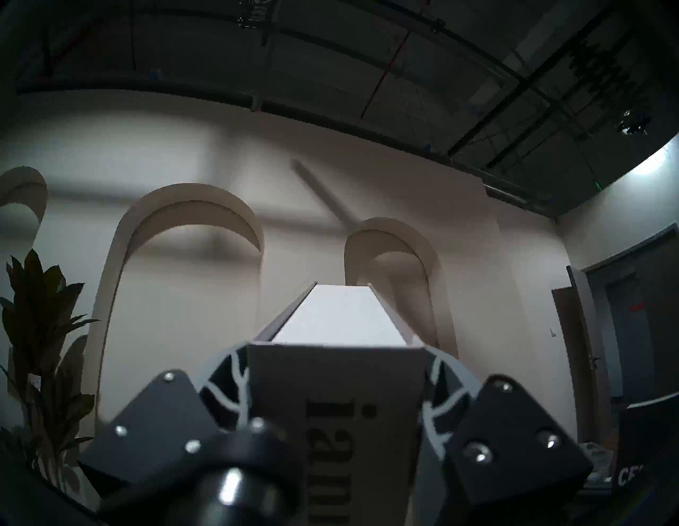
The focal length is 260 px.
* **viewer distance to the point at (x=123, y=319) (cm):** 123
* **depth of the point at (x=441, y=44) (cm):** 257
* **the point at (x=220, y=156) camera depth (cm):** 160
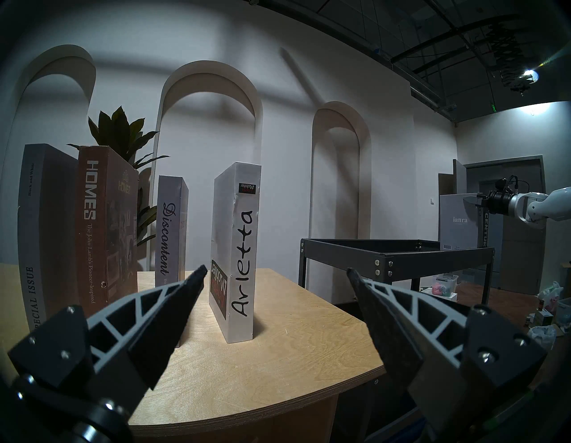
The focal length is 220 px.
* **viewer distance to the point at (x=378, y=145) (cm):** 236
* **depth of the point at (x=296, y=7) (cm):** 188
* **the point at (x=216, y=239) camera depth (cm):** 41
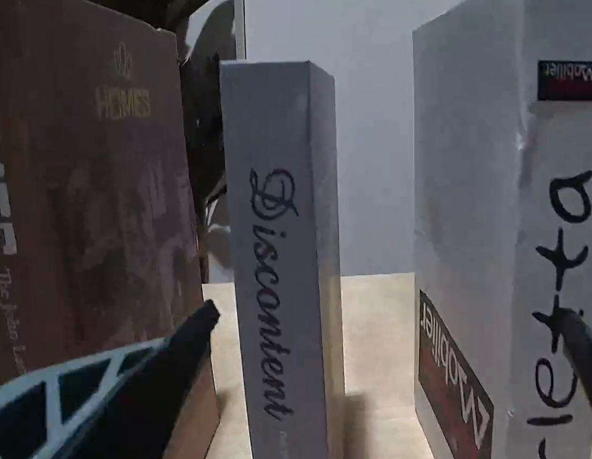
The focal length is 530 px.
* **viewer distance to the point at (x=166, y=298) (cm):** 31
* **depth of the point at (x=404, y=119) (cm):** 167
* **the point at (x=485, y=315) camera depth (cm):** 21
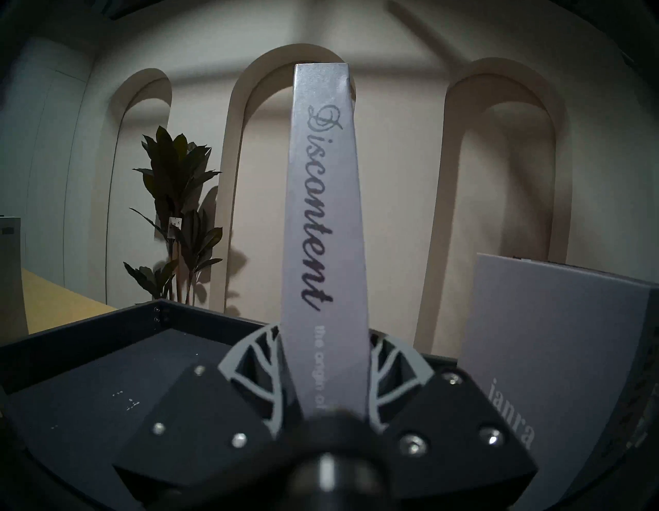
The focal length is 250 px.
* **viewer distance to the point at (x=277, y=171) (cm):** 165
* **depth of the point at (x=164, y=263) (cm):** 165
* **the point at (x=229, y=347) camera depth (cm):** 43
